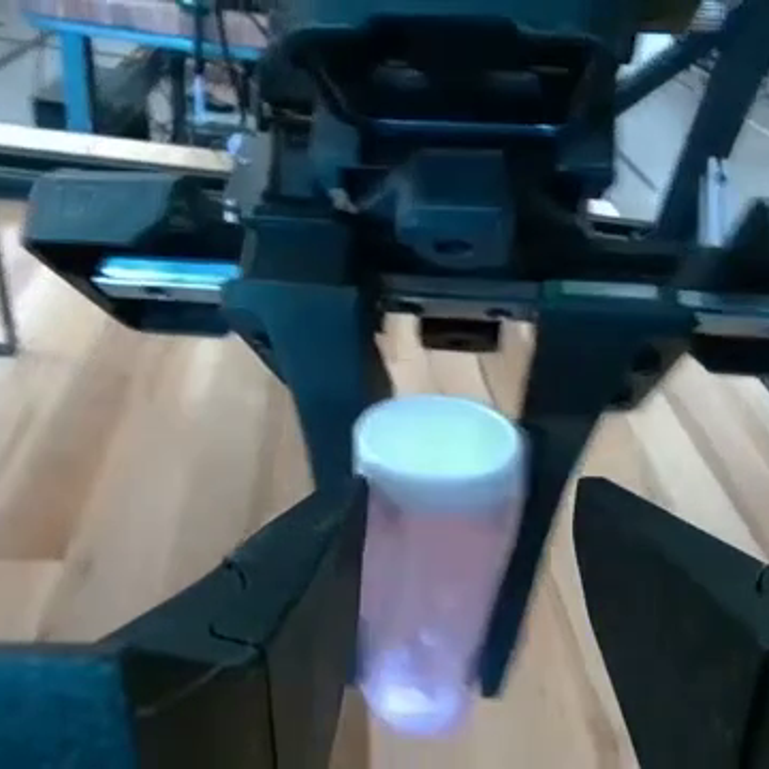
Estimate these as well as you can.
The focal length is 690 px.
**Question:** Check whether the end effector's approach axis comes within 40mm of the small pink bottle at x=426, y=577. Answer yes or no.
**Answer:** yes

